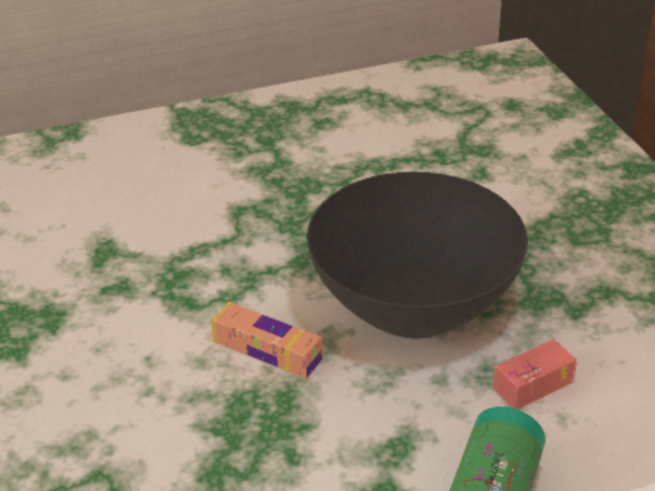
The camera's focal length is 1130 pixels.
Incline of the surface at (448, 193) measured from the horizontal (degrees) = 70
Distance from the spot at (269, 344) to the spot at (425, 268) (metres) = 0.180
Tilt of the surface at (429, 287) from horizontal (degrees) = 0
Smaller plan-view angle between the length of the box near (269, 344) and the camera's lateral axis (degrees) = 30
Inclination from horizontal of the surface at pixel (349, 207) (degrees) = 68
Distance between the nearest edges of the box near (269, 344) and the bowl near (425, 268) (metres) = 0.032
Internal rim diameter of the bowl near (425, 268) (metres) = 0.184
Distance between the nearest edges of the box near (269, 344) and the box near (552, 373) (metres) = 0.144
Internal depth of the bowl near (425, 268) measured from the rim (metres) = 0.072
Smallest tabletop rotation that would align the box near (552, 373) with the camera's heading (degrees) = 61
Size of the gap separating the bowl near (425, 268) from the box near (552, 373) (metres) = 0.044
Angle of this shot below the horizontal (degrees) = 38
